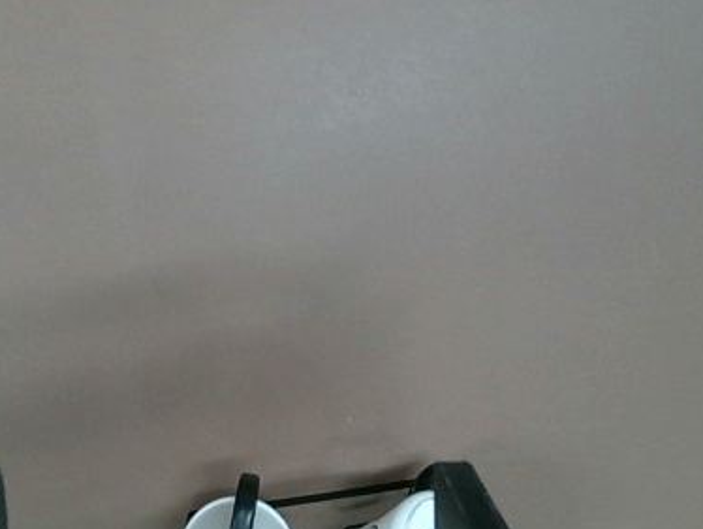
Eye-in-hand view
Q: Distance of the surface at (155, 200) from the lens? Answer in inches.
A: 24.2 in
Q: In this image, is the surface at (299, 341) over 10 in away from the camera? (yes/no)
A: Yes
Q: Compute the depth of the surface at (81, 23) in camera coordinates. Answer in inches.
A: 23.0 in
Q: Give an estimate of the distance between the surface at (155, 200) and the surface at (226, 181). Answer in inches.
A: 2.5 in
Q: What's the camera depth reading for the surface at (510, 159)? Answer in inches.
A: 25.1 in
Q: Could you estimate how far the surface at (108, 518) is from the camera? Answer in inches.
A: 25.8 in
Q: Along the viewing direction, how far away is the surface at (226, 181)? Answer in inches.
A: 24.4 in
